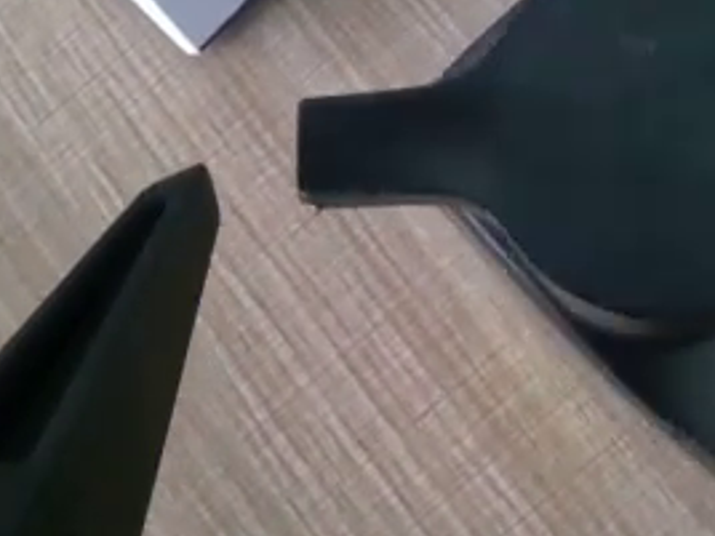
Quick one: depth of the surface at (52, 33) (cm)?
Roughly 24.1 centimetres from the viewpoint.
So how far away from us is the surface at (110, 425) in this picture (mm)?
Looks like 90 millimetres.
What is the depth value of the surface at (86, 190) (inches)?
I'd estimate 9.1 inches.
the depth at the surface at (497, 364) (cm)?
The camera is 19.4 centimetres from the surface at (497, 364).
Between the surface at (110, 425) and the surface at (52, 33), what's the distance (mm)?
Just about 178 millimetres.
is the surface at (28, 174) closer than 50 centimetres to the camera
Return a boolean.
true
